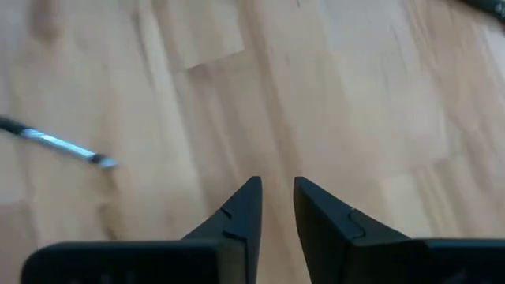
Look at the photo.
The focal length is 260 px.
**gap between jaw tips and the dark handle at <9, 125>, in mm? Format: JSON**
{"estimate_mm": 155}

